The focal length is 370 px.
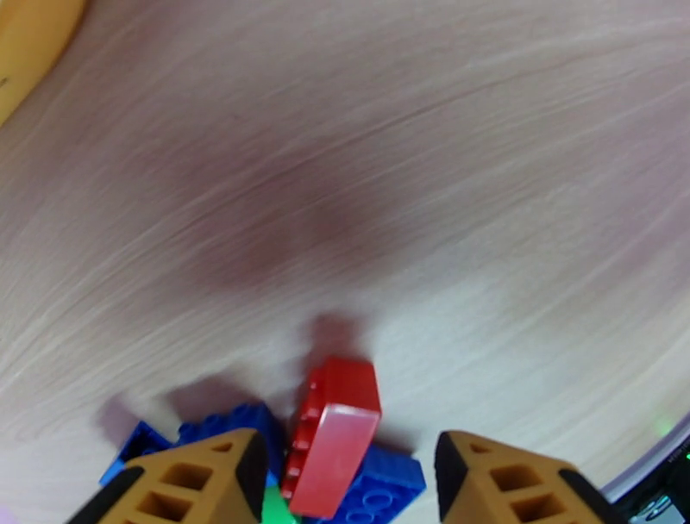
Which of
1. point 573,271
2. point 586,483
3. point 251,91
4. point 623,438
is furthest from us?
point 623,438

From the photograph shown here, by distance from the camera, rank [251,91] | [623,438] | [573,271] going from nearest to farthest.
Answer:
[251,91], [573,271], [623,438]

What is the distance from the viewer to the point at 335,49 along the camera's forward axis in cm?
10.7

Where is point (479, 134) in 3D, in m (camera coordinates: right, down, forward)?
(0.046, -0.048, 0.116)

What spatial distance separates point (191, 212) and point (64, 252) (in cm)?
7.2

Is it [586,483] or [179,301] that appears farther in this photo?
[179,301]

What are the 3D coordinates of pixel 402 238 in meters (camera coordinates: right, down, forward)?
(0.019, -0.011, 0.126)

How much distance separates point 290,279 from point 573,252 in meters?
0.115

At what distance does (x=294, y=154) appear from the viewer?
117 mm

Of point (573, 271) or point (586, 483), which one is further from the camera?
point (573, 271)

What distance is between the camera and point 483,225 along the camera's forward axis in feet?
0.410

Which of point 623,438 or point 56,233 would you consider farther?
point 623,438

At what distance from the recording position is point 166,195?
118mm

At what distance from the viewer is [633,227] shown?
0.127m

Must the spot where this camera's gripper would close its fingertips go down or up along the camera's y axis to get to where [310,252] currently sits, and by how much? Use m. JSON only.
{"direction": "up", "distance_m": 0.054}

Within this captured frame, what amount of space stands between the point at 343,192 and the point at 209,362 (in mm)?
86

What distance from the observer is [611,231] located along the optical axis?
0.127 metres

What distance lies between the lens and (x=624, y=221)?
0.413ft

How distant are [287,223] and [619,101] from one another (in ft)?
0.508

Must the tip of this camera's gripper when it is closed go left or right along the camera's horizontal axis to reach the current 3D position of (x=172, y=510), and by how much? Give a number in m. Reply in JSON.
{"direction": "left", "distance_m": 0.041}

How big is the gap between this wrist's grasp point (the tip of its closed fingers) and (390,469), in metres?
0.056

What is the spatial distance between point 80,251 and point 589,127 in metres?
0.221

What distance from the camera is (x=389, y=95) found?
0.112m

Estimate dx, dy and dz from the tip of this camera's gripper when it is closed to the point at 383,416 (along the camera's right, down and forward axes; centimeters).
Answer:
(1.3, 1.5, 5.6)

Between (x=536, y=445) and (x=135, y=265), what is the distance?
213 millimetres

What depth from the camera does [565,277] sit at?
13.2 cm

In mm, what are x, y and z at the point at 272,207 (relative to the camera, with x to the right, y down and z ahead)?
(-26, -21, 121)
